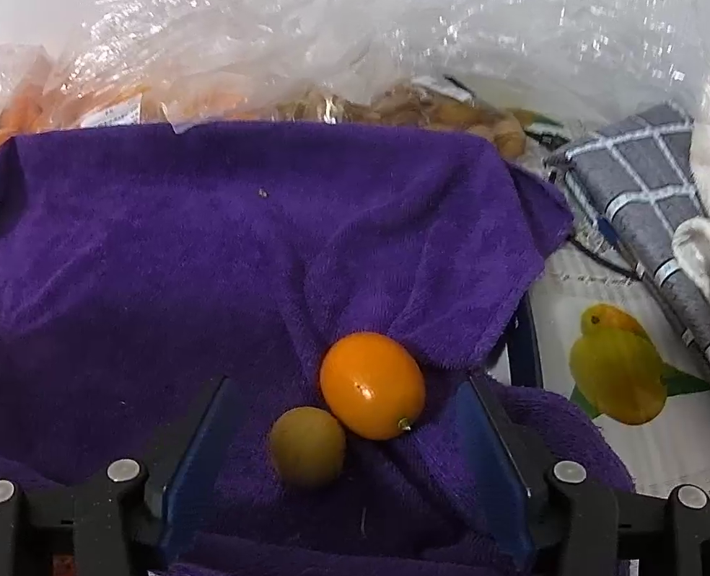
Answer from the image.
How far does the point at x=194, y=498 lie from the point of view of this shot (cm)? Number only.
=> 7.6
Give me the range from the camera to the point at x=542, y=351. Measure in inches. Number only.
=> 6.8
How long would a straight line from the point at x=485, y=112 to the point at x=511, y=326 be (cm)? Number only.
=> 16.3
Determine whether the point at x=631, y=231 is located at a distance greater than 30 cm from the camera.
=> No.
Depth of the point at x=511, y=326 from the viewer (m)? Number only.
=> 0.152
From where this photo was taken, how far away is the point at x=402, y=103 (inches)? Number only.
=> 9.2
